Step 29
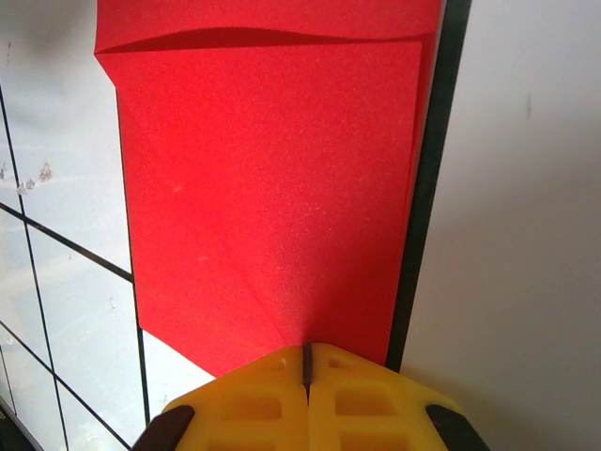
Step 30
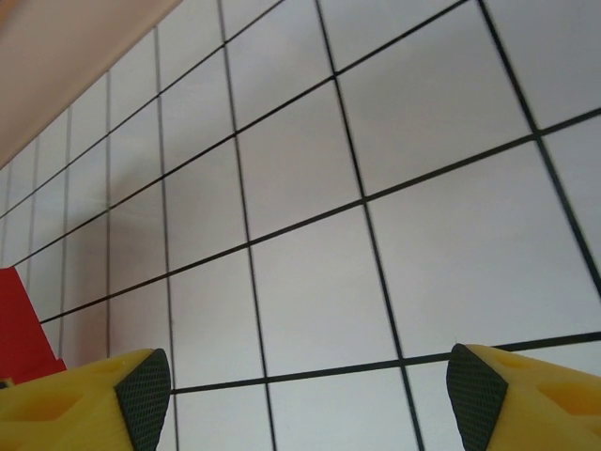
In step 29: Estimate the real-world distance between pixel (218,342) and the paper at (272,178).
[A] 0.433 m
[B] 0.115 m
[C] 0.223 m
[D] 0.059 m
D

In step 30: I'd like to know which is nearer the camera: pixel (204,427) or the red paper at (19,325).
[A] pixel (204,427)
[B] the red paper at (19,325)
A

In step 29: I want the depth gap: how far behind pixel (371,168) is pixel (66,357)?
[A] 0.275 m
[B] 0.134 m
B

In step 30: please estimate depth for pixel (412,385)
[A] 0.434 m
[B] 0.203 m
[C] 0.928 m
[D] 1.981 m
B

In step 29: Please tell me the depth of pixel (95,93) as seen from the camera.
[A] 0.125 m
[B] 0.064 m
A

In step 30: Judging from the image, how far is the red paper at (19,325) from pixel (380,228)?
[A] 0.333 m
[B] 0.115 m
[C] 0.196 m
A

